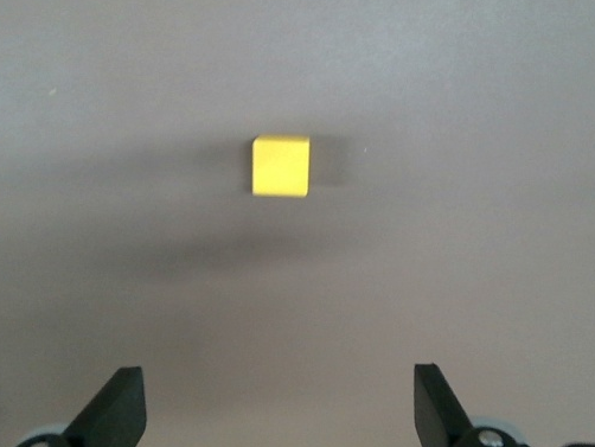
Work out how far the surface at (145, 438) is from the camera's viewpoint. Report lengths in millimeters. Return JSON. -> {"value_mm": 558}
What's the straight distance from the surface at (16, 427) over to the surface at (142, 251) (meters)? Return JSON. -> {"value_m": 0.283}
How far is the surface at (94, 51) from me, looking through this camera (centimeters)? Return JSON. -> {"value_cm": 43.5}
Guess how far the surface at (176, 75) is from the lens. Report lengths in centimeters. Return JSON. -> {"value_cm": 44.0}
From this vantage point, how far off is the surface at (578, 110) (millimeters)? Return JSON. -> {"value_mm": 436}
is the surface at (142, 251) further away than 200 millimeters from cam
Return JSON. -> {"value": true}
